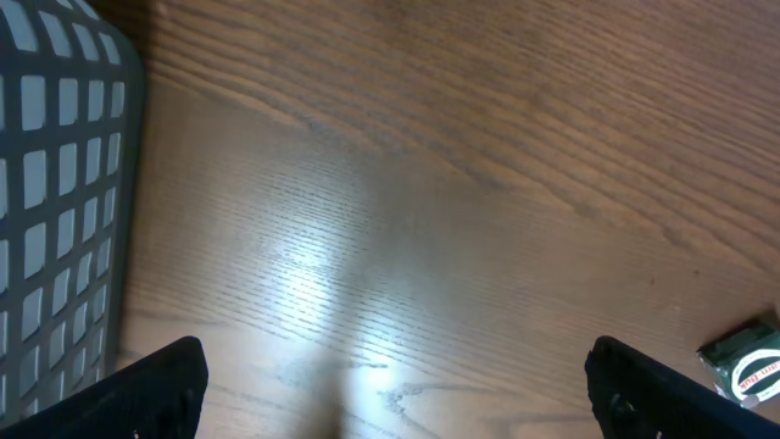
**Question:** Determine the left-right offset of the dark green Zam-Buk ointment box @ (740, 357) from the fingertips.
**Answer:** 11.9 inches to the right

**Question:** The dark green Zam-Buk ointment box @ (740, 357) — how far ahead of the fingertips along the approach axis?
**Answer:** About 7.3 inches

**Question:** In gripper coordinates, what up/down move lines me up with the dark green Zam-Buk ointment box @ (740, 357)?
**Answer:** 7.3 inches down

